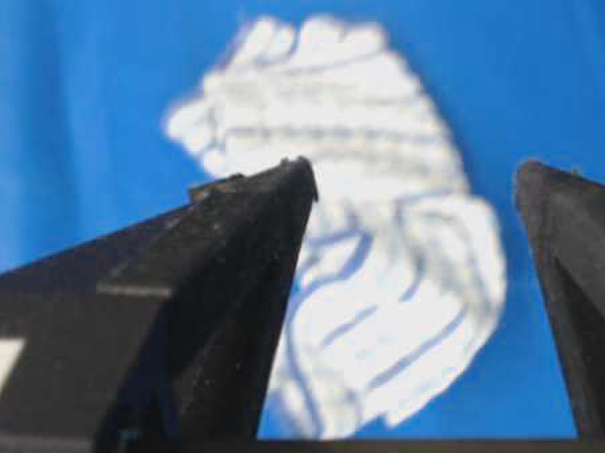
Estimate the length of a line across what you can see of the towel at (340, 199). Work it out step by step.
True size ≈ 21.1 cm
Endpoints: (269, 18), (423, 407)
Apparent size = √((423 - 269)² + (407 - 18)²) = 418 px
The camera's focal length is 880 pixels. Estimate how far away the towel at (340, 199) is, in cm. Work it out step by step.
Distance = focal length × true size / apparent size = 880 × 21.1 / 418 = 44.4 cm
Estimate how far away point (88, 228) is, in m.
0.417
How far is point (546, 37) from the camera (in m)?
0.473
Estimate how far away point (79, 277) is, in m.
0.089
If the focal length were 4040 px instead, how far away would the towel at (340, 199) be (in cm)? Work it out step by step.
Distance = focal length × true size / apparent size = 4040 × 21.1 / 418 = 203.9 cm
